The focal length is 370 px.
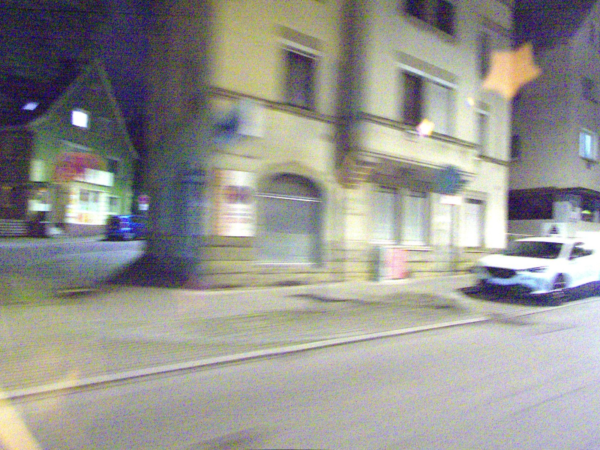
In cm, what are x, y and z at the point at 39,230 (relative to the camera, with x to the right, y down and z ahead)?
(-1667, 31, 2316)

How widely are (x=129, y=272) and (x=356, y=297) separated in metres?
6.35

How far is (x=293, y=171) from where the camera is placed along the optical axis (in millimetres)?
9645

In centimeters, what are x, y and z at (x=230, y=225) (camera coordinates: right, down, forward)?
(-164, 1, 868)

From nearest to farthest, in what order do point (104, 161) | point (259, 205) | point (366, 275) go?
point (259, 205) < point (366, 275) < point (104, 161)

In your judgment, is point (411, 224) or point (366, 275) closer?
point (366, 275)

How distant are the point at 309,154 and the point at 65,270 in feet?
23.7

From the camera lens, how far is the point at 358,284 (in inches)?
389

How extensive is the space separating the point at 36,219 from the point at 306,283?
71.3 feet

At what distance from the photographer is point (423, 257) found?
487 inches

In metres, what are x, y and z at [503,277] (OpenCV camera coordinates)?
(4.79, 1.18, 8.86)

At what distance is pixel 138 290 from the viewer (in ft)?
26.0

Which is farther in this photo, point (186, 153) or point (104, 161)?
point (104, 161)

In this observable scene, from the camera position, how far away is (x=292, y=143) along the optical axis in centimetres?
962

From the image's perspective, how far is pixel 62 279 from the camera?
847cm

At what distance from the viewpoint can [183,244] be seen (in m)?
10.8

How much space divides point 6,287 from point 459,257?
43.3ft

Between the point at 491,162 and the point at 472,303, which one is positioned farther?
the point at 491,162

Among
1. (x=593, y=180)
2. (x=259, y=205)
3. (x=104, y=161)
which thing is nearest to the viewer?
(x=259, y=205)

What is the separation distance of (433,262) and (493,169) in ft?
16.2

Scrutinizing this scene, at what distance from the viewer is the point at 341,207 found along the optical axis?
1049cm

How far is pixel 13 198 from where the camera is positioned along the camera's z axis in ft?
78.4

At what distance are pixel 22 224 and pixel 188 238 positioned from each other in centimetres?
1896
